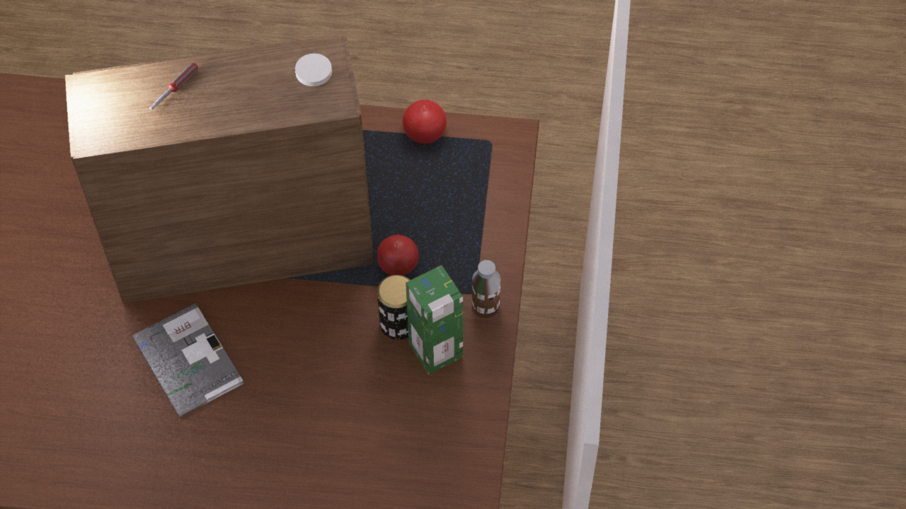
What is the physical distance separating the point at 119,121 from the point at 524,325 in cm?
130.2

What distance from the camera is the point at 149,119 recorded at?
2.576m

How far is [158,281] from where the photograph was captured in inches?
113.38

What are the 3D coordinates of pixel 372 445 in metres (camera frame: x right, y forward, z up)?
(-0.137, 2.771, -0.326)

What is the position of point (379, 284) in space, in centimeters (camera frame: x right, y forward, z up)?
(-12.7, 280.2, -5.2)

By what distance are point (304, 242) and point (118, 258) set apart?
0.321 meters

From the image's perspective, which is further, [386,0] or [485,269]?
[386,0]

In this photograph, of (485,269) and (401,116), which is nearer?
(485,269)

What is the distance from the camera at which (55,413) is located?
2.805 m

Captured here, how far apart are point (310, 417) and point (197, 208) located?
0.409m

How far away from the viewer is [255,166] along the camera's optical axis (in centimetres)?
264.0

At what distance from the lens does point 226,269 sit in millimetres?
2886

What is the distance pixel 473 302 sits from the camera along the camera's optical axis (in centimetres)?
288.1

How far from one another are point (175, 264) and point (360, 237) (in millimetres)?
327

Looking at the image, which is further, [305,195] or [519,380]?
[519,380]

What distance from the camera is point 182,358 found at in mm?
2849

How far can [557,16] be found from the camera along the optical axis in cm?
408.4
